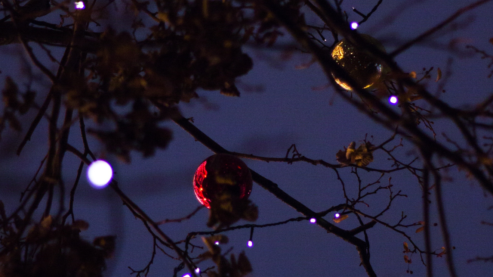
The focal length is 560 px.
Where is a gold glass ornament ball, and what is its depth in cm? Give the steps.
Position in the image: (357, 62)
Opposite edges: (341, 40), (373, 84)
Apparent size = √((373 - 341)² + (84 - 40)²) = 54 px
Actual size ≈ 7.8 cm
Depth = focal length · actual size / apparent size = 560 · 7.8 / 54 = 80.9 cm
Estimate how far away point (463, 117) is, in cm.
57.1
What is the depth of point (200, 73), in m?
0.633
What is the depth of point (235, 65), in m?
0.617
